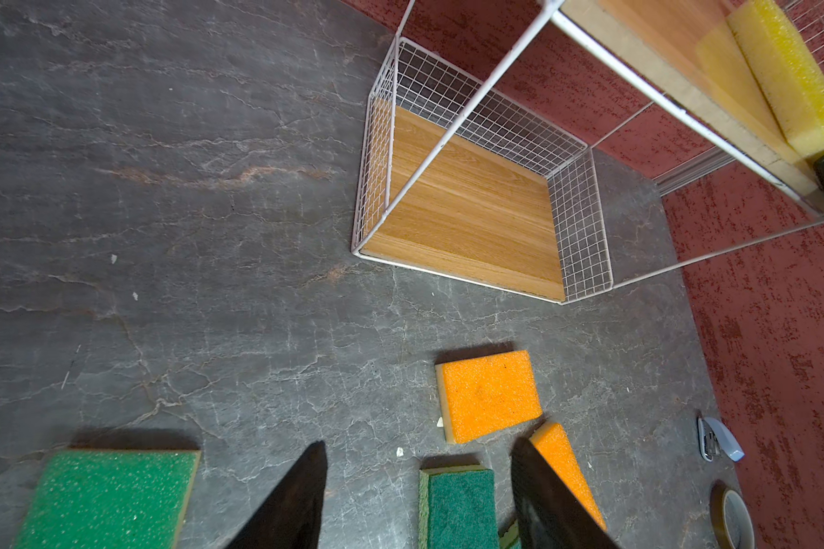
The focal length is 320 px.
For a straight-on approach to the dark green sponge at [458, 523], shift the end effector 0.035 m right and 0.205 m down.
In the gripper's frame, the light-green sponge at [110, 497] sits relative to its pointing line, up or down, at 0.096 m down.
The distance from the fingertips to the yellow sponge at [486, 387] is 0.242 m.
Measured sideways from the fingers, the position of the light-green sponge at [110, 497] is 0.173 m left.
